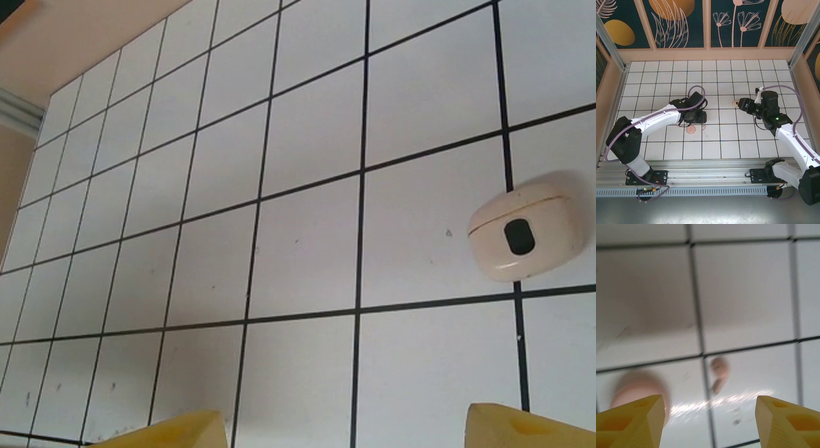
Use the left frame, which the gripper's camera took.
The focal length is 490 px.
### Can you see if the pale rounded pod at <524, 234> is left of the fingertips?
No

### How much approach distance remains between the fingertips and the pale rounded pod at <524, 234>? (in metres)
0.150

